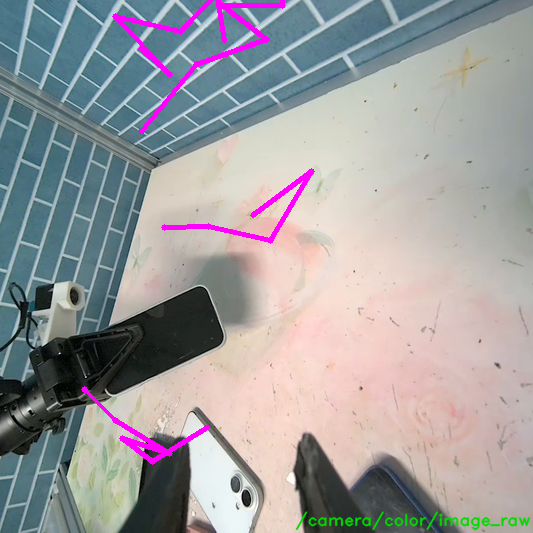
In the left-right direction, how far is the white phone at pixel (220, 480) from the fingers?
Left 0.018 m.

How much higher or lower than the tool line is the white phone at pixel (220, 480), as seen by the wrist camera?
Down 0.253 m.

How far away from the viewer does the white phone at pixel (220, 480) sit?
~0.337 m.

